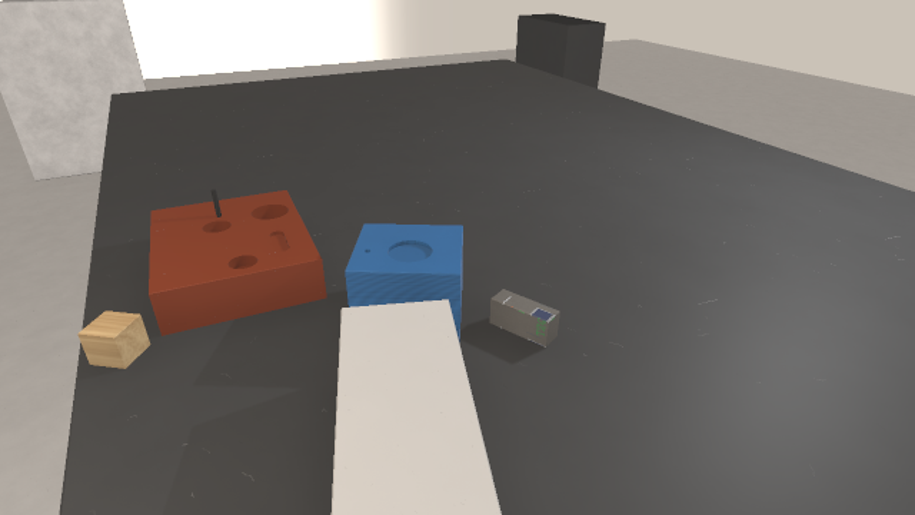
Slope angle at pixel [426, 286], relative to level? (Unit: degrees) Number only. 90
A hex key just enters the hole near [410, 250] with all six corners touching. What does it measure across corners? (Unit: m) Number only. 0.04
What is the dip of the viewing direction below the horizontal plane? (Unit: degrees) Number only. 30
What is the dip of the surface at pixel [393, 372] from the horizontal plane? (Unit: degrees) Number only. 0
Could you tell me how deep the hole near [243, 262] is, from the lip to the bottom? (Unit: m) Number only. 0.01
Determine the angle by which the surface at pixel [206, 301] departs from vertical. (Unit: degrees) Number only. 0
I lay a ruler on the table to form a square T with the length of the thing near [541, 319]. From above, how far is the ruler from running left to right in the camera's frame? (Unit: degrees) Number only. 53
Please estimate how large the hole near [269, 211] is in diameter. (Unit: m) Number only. 0.04
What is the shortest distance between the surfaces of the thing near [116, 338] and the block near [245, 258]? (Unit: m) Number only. 0.01
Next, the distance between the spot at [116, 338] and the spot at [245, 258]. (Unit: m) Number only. 0.12
